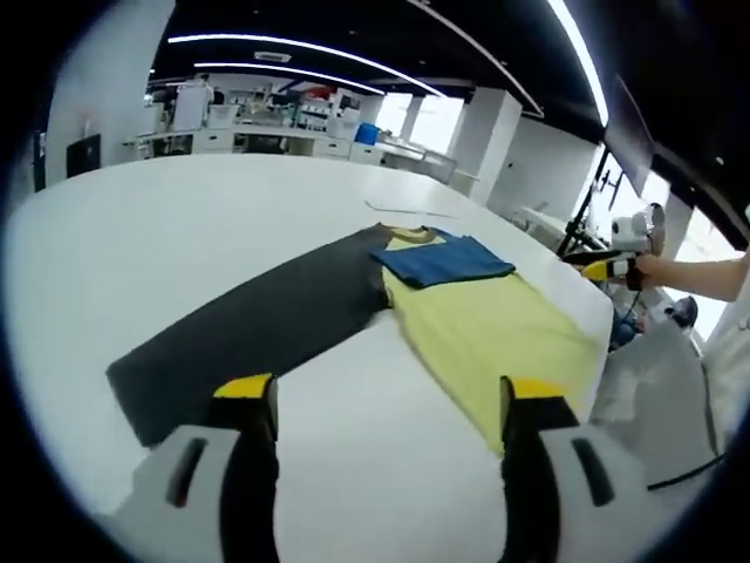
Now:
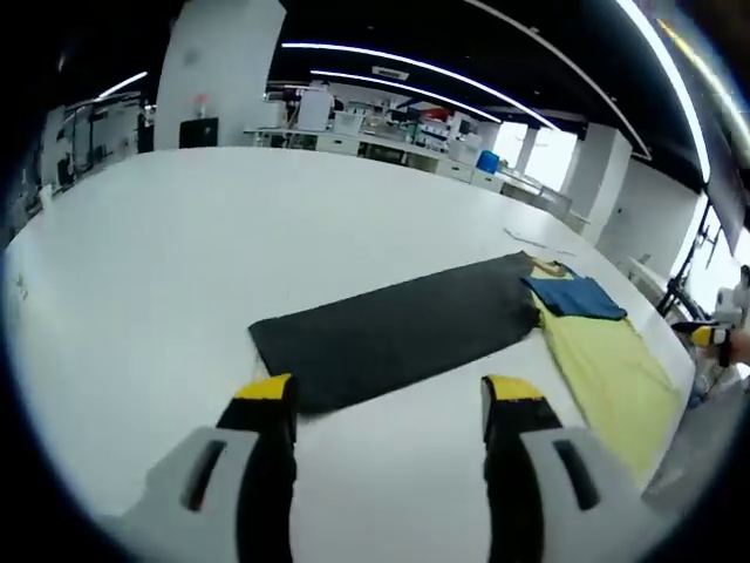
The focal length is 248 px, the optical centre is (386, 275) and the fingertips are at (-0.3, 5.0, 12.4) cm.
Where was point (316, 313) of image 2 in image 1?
[170, 333]
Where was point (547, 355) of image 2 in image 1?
[400, 339]
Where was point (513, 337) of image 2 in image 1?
[353, 326]
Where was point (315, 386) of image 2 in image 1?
[161, 416]
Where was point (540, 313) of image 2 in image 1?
[388, 292]
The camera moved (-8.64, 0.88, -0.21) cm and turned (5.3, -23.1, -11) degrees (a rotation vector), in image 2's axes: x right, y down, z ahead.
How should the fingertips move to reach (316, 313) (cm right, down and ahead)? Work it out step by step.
Match in image 1: (170, 333)
Lens distortion: too large to triangulate
Depth by eye ≈ 21.2 cm
Right of the camera ≈ -6.1 cm
Down from the camera ≈ 3.4 cm
From the fingertips = (right, down, depth) − fingertips = (-6.1, 3.4, 21.2) − (-0.3, 5.0, 12.4) = (-5.8, -1.6, 8.8) cm
Between the fingers? no
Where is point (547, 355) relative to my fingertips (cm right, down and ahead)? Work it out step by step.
Match in image 1: (400, 339)
Lens distortion: too large to triangulate
Depth by eye ≈ 22.5 cm
Right of the camera ≈ 18.2 cm
Down from the camera ≈ 9.1 cm
From the fingertips = (right, down, depth) − fingertips = (18.2, 9.1, 22.5) − (-0.3, 5.0, 12.4) = (18.5, 4.1, 10.1) cm
Between the fingers? no
